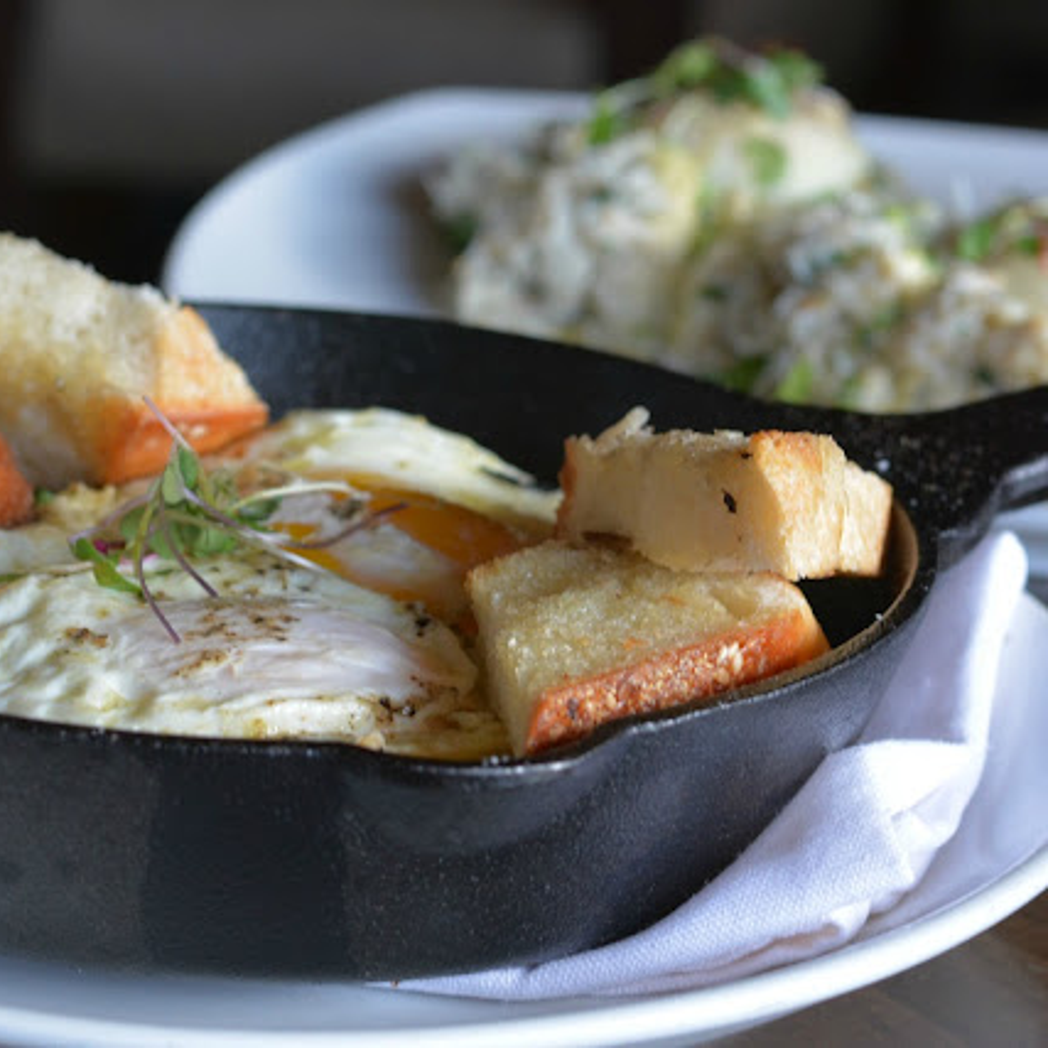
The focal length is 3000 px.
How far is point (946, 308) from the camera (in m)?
0.57
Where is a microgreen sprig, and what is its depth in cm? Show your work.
Position in the image: (195, 524)
Edge pixels: (72, 548), (401, 504)
Apparent span = sqrt((401 - 72)^2 + (548 - 504)^2) = 332 px
Actual span: about 4.1 cm
Depth = focal length * actual span / apparent span = 3000 * 4.1 / 332 = 37.0 cm
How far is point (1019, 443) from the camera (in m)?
0.41
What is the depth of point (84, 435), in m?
0.42
